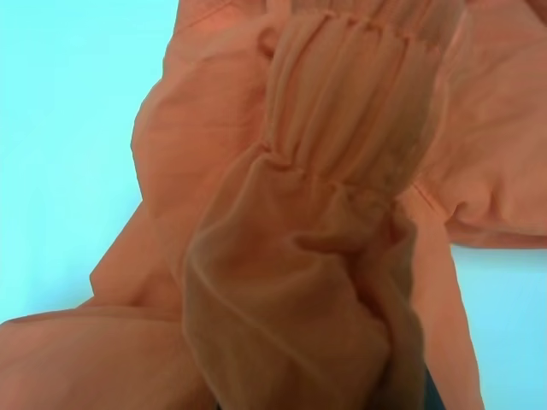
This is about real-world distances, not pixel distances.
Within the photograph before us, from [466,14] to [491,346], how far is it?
0.15 metres

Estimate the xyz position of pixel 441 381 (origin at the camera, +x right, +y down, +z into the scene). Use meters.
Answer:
(0.063, 0.066, 0.125)

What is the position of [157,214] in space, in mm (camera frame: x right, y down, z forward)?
(-46, 3, 133)

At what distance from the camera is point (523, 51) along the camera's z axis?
157mm

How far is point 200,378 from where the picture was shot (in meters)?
0.11

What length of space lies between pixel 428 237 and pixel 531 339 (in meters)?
0.07

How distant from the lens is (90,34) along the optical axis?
21.2 cm

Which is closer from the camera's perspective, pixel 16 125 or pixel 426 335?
pixel 426 335

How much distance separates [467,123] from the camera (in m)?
0.15

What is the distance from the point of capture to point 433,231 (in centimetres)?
14.0

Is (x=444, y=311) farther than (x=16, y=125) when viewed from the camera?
No

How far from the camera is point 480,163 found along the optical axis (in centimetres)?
14.4

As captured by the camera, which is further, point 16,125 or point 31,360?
point 16,125

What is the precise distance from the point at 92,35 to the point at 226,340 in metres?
0.21

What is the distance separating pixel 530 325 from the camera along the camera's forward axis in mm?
154

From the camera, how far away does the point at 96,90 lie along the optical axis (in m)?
0.20

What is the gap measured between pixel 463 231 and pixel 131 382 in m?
0.15

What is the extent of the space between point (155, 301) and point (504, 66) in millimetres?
190

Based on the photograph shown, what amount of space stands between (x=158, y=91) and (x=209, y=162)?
1.56 inches

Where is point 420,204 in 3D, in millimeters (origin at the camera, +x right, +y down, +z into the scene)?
(62, -1, 142)

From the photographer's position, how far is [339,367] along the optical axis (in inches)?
3.54
